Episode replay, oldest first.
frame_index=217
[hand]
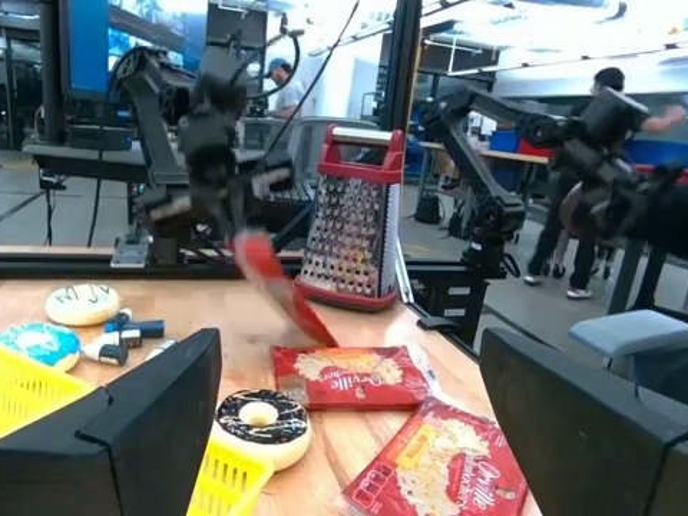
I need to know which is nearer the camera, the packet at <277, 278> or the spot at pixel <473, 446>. It looks like the spot at pixel <473, 446> is nearer.
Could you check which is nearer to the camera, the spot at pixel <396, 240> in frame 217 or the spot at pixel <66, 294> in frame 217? Looks like the spot at pixel <66, 294> in frame 217.
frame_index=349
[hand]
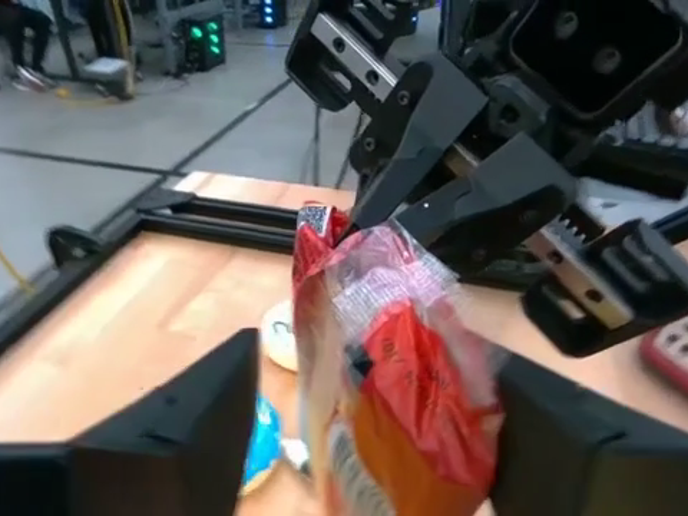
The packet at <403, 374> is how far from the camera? Its depth is about 86 mm.
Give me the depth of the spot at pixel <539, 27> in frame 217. Looks like 4826 mm.
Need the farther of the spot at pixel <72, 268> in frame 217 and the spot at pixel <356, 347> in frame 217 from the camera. That's the spot at pixel <72, 268> in frame 217.
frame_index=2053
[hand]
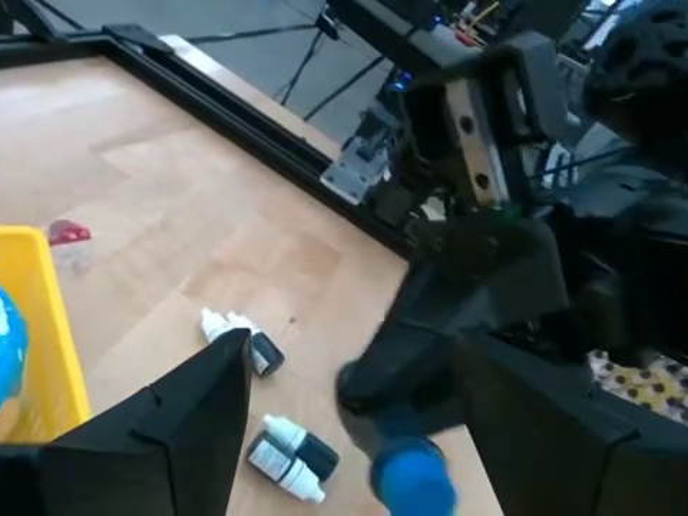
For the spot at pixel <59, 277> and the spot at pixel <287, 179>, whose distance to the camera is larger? The spot at pixel <287, 179> is deeper.
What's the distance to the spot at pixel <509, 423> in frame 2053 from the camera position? It's 84 mm away.
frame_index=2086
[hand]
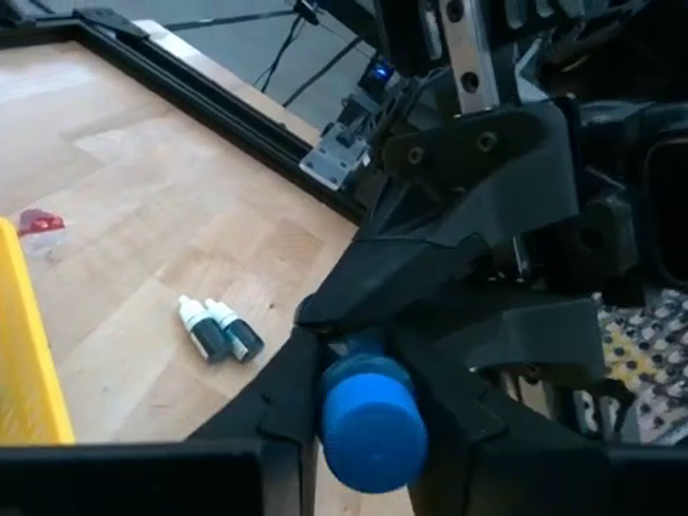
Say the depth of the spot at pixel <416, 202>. Looks like 140 mm.
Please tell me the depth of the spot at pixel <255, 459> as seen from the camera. 34 mm, roughly.
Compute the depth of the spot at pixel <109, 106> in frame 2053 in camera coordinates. Roughly 430 mm from the viewpoint.
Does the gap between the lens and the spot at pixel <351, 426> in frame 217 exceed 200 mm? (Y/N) Y
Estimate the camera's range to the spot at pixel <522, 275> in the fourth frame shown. Depth: 148 mm.
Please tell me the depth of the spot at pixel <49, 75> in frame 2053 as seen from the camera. The spot at pixel <49, 75> in frame 2053 sits about 414 mm away.
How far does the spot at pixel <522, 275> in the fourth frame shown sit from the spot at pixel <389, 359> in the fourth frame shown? 80 mm or so.
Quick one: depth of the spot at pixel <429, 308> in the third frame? The depth is 157 mm.
